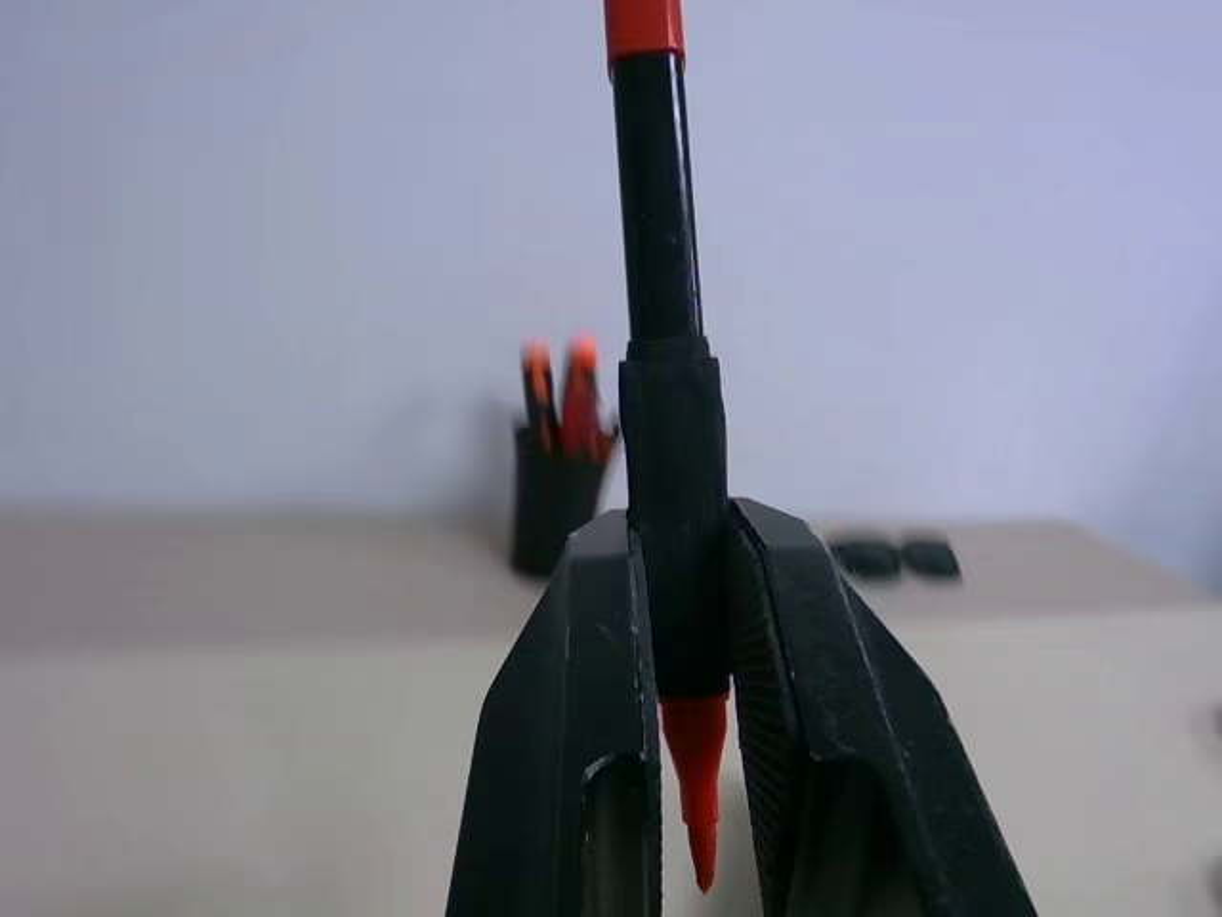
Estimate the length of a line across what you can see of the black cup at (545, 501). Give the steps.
Actual size ≈ 5.9 cm
Opposite edges: (517, 500), (597, 504)
Size in the image = √((597 - 517)² + (504 - 500)²) = 80 px
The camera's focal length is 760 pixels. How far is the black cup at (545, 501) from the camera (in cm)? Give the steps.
Distance = focal length · actual size / size in the image = 760 · 5.9 / 80 = 56.0 cm
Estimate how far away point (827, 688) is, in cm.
6.3
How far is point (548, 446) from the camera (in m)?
0.522
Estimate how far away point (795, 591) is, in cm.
7.5
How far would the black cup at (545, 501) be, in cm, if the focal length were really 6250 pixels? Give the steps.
Distance = focal length · actual size / size in the image = 6250 · 5.9 / 80 = 460.9 cm
